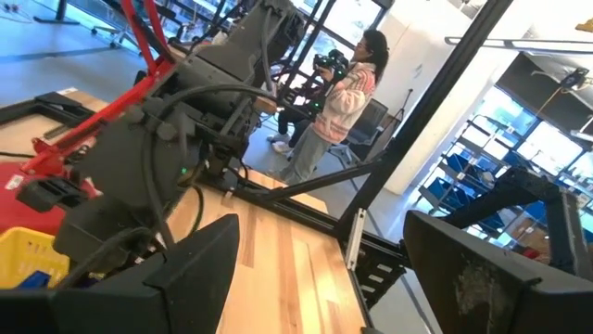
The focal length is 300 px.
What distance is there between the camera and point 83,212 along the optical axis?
23.2 centimetres

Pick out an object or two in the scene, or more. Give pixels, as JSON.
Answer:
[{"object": "person", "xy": [338, 107]}]

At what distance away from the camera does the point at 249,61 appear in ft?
1.11

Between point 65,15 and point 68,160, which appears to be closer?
point 68,160

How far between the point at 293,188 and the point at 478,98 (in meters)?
4.45

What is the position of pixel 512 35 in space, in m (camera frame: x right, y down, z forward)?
(2.520, -1.578, 3.485)

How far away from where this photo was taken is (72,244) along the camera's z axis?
225 mm

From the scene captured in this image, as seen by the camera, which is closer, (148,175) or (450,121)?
(148,175)

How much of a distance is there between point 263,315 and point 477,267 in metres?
0.46

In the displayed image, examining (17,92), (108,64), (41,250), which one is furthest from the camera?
(108,64)

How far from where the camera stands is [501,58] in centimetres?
398.6

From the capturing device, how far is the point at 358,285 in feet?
2.21

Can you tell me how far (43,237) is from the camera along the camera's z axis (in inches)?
12.85

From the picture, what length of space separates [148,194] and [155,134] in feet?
0.14

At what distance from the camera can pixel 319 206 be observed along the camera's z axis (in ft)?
3.11

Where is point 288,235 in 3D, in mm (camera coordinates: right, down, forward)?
(-23, 154, 711)

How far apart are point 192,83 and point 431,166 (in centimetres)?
495.5

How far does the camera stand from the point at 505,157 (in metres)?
4.68
